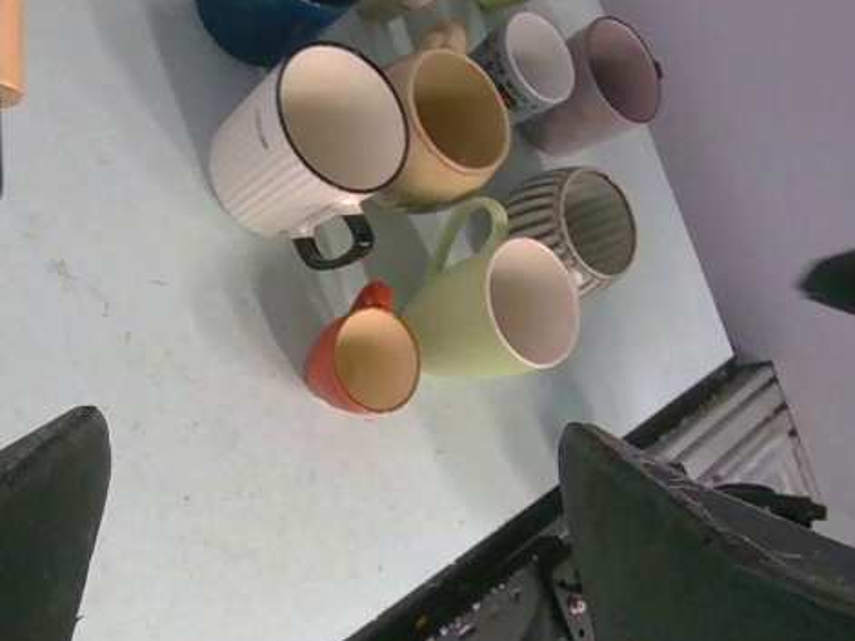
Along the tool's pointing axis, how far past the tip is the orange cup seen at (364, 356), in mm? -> About 219 mm
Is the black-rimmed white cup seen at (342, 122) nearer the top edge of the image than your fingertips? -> Yes
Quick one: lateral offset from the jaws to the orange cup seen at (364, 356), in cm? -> 1.8 cm right
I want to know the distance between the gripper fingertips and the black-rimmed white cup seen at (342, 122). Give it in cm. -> About 34.1 cm
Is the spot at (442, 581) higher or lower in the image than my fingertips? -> Lower
